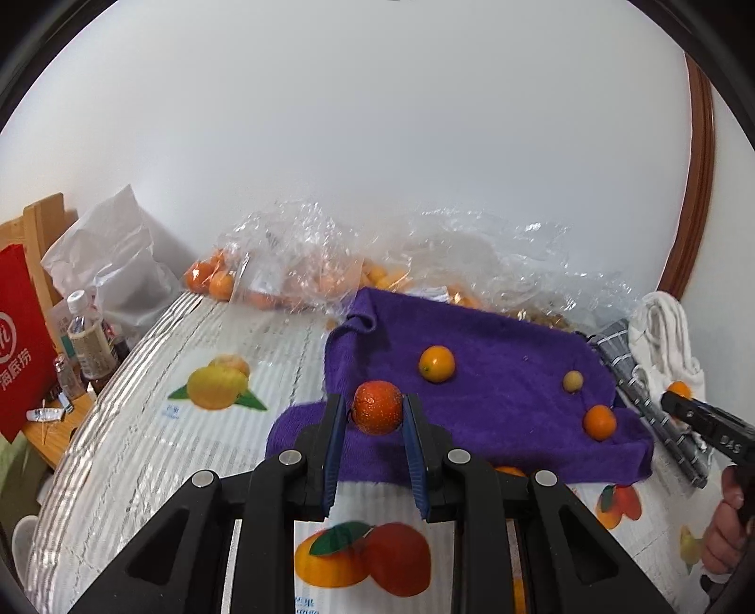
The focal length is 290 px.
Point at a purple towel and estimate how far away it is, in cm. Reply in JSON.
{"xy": [504, 405], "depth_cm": 25.7}
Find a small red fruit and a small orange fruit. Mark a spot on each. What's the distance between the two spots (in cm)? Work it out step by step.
Small red fruit: pixel (376, 410), depth ≈ 11.3 cm
Small orange fruit: pixel (436, 361), depth ≈ 25.9 cm
Gap across the image ≈ 5.6 cm
Depth gap = 25.9 - 11.3 = 14.6 cm
Distance = √(gap across the image² + depth gap²) = √(5.6² + 14.6²) = 15.6 cm
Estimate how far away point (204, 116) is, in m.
0.309
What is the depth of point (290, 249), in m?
0.315
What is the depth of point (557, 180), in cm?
36.2
